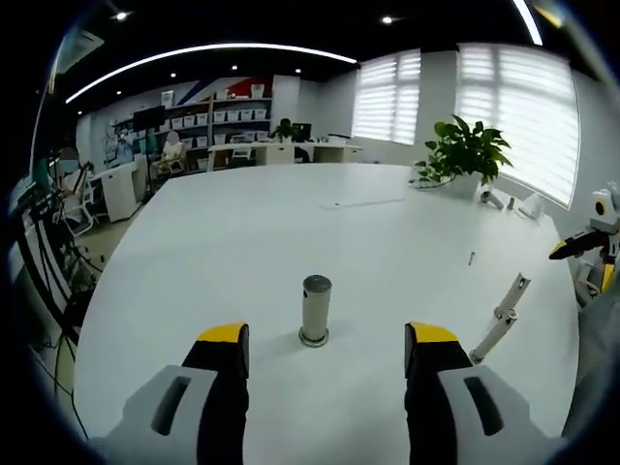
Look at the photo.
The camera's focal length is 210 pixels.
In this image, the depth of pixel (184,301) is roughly 0.2 m.
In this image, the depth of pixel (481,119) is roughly 1.6 m.
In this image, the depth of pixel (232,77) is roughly 3.6 m.
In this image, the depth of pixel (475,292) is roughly 0.2 m.
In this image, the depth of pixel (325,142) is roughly 3.4 m.
